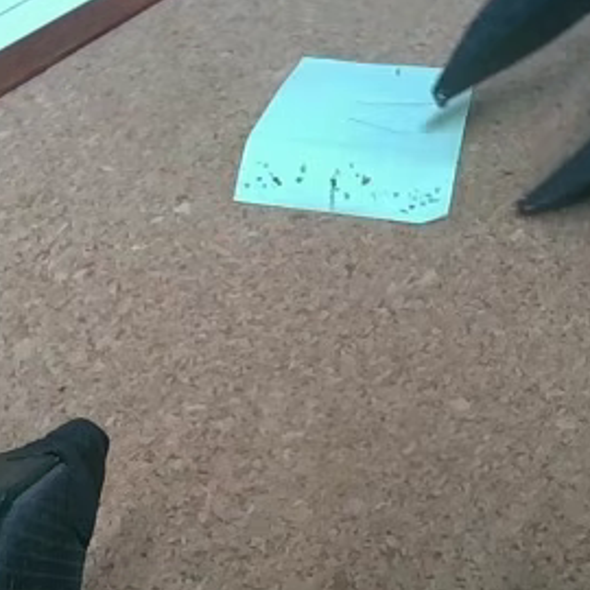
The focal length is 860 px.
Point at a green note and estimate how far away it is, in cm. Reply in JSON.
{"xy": [352, 138], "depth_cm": 22.1}
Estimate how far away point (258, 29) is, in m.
0.27
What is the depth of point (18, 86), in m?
0.25
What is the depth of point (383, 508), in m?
0.14
